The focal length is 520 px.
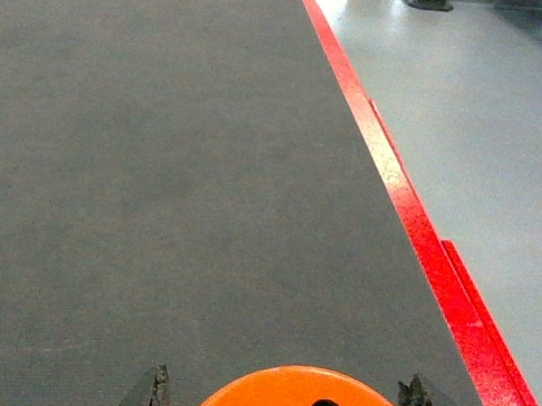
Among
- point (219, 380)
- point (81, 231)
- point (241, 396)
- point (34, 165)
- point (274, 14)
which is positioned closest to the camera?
point (241, 396)

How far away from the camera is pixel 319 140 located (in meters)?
0.578

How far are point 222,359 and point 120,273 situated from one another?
0.106 m

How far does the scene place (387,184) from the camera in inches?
20.50

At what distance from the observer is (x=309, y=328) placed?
351mm

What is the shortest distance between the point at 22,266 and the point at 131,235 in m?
0.084

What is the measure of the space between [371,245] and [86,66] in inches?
17.54

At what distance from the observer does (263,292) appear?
374 mm

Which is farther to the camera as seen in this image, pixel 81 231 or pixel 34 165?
pixel 34 165

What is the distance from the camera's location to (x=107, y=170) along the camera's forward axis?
0.480m

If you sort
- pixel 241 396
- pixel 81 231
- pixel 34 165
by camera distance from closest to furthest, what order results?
pixel 241 396 < pixel 81 231 < pixel 34 165

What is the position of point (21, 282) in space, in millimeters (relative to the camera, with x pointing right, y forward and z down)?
(-175, 351, 56)

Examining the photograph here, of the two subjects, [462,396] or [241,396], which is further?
[462,396]

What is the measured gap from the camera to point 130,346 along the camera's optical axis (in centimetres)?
31.8

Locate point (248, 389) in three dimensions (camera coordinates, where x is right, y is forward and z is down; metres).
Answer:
(-0.003, 0.080, 0.029)

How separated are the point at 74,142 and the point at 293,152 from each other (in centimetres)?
22.2

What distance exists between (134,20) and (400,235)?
586 millimetres

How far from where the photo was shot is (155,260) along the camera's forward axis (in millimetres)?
387

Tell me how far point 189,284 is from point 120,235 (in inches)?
3.04

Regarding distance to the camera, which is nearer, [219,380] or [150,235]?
[219,380]

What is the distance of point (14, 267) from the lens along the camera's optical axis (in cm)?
36.1

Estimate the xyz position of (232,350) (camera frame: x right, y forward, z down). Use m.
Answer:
(-0.025, 0.326, 0.095)

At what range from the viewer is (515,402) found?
330 mm
